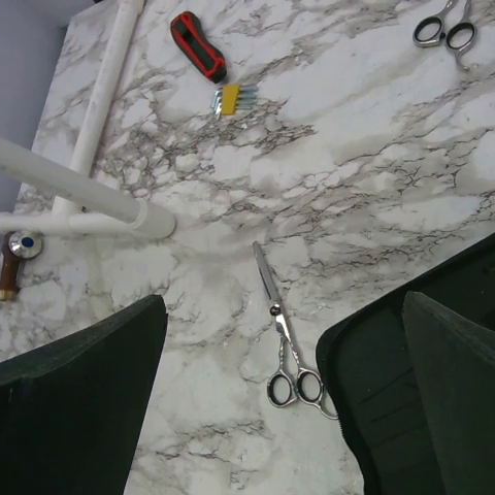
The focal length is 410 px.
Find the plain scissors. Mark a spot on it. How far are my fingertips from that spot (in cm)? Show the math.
Where the fingertips would meet: pixel (283, 303), depth ≈ 14.9 cm
Plain scissors: pixel (465, 25), depth ≈ 32.6 cm
Ahead = object depth - fingertip depth = 32.6 - 14.9 = 17.7 cm
Right of the fingertips ≈ 14.1 cm
Down from the fingertips ≈ -20.2 cm
Distance = √(ahead² + right² + down²) = √(17.7² + 14.1² + (-20.2)²) = 30.3 cm
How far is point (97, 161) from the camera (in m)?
0.557
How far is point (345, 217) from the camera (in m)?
0.339
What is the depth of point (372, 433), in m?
0.278
